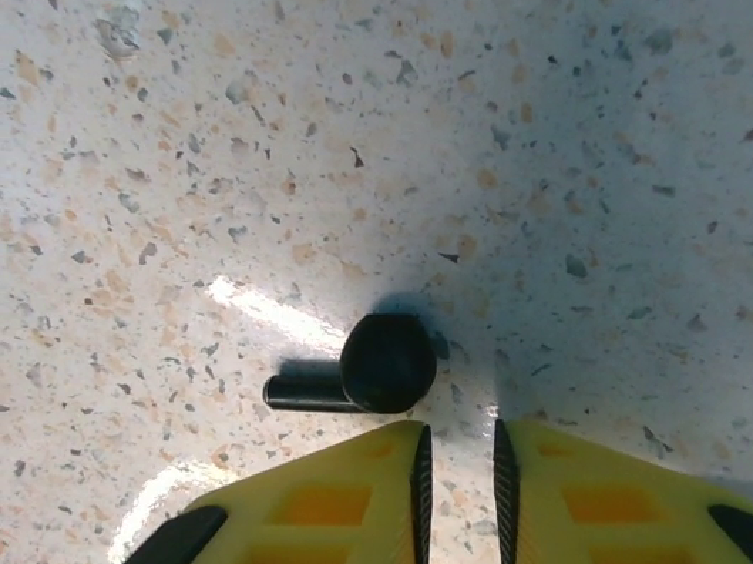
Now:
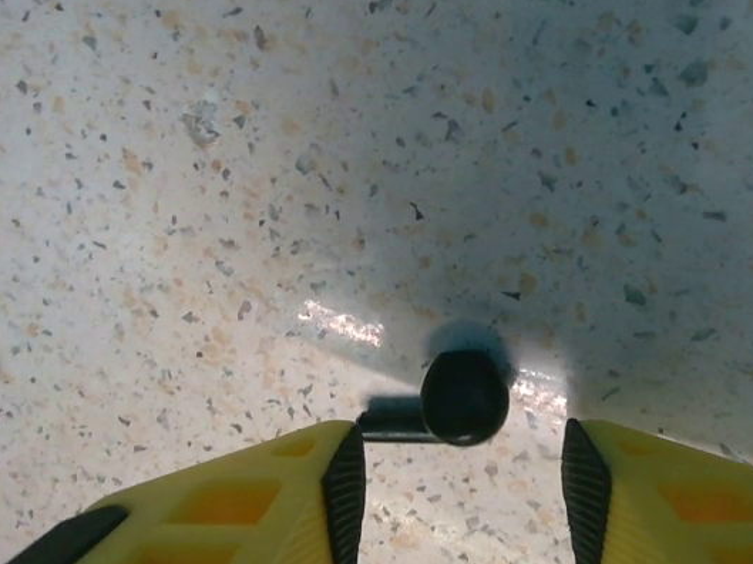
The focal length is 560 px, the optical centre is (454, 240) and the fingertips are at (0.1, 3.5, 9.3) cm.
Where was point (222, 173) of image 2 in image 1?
[138, 92]
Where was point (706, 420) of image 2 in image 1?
[633, 402]
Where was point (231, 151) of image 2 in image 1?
[151, 69]
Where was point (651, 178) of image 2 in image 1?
[605, 145]
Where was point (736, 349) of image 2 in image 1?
[670, 330]
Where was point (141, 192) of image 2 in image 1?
[35, 106]
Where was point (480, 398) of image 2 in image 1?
[405, 367]
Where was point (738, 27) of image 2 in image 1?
out of view
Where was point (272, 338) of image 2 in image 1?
[177, 287]
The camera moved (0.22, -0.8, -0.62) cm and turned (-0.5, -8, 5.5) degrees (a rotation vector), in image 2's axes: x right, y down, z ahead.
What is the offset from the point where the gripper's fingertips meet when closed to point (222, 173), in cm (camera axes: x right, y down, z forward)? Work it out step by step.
Match in image 1: (138, 92)
Lens distortion: small
With the camera's turn undone = (138, 92) rotated by (0.5, 8, -5.5) degrees = (222, 122)
Shift in y = 122 - 173 = -51 px
Pixels from centre = 122 - 240 = -118 px
Depth = (focal length * move down - pixels from centre * move ahead) / shift = (560 * (-0.8) - (-118) * (-0.62)) / (-51) = (-448 - 73.16) / (-51) = -521.16 / (-51) = 10.2 cm
Right of the camera = (x - centre x) * depth / focal length = (222 - 454) * 10.2 / 560 = -4.2 cm
Down from the camera = (y - centre y) * depth / focal length = (173 - 240) * 10.2 / 560 = -1.2 cm
Offset = (right, down, depth) - fingertips = (-4.2, -1.2, 10.2) - (0.1, 3.5, 9.3) = (-4.3, -4.7, 0.9) cm
Would the fingertips close on that exact spot? no
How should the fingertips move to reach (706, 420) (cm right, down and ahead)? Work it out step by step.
Match in image 1: (633, 402)
Lens distortion: small
With the camera's turn undone = (633, 402) rotated by (0.5, 8, -5.5) degrees = (739, 383)
Shift in y = 383 - 420 = -37 px
Pixels from centre = 383 - 240 = 143 px
Depth = (focal length * move down - pixels from centre * move ahead) / shift = (560 * (-0.8) - 143 * (-0.62)) / (-37) = (-448 - (-88.66)) / (-37) = -359.34 / (-37) = 9.7 cm
Right of the camera = (x - centre x) * depth / focal length = (706 - 454) * 9.7 / 560 = 4.4 cm
Down from the camera = (y - centre y) * depth / focal length = (420 - 240) * 9.7 / 560 = 3.1 cm
Offset = (right, down, depth) - fingertips = (4.4, 3.1, 9.7) - (0.1, 3.5, 9.3) = (4.3, -0.4, 0.4) cm
Would the fingertips close on that exact spot? maybe
